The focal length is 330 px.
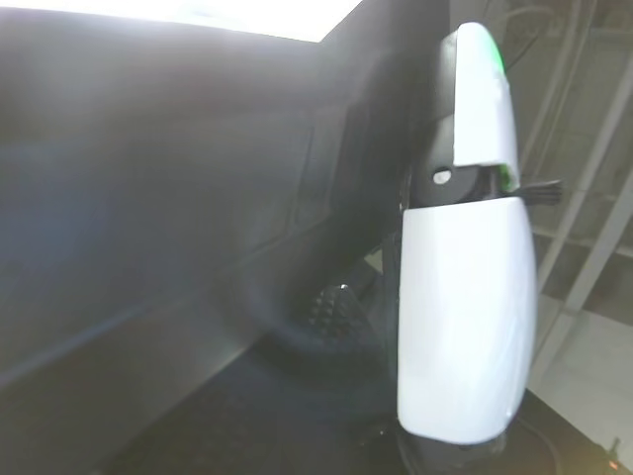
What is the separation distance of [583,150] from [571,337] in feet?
4.592

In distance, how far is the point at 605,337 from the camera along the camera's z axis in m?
2.322

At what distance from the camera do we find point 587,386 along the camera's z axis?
246.6 cm

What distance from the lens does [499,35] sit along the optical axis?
1822mm

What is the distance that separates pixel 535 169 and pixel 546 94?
457mm

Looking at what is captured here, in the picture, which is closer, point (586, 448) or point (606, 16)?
point (586, 448)

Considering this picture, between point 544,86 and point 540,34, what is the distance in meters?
0.286

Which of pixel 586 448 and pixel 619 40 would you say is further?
pixel 619 40

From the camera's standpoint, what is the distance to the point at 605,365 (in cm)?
234.9

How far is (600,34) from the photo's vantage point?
1.699 metres

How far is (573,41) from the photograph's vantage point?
5.762ft

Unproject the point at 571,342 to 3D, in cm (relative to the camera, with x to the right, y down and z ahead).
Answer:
(188.6, 62.9, 249.3)

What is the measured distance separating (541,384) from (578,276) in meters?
1.065

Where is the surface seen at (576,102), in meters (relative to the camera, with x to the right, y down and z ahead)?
(1.483, -0.944, 1.903)

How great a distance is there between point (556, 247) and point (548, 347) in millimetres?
930

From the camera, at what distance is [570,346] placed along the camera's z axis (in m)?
2.500

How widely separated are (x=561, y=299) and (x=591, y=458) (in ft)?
6.157

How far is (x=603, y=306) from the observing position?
2275 mm

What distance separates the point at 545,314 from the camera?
246.0 centimetres

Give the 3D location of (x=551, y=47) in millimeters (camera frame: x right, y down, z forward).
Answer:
(1274, -1214, 1807)
